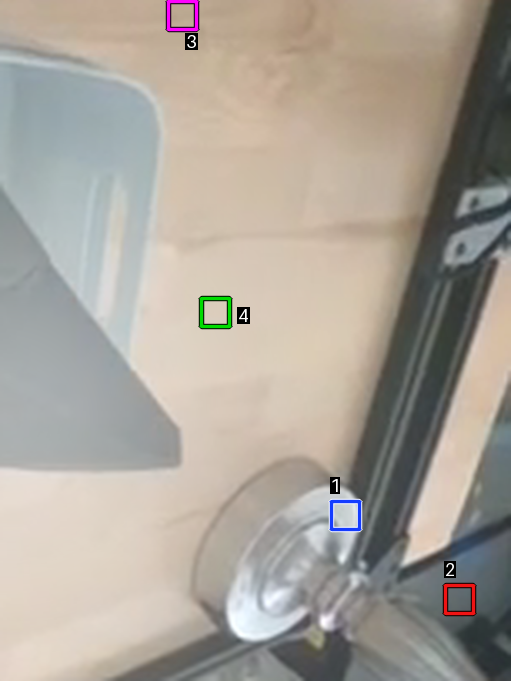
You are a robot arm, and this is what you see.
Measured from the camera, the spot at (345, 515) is 723 mm away.
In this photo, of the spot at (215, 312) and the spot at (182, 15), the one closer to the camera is the spot at (182, 15).
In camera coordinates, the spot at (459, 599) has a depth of 3233 mm.
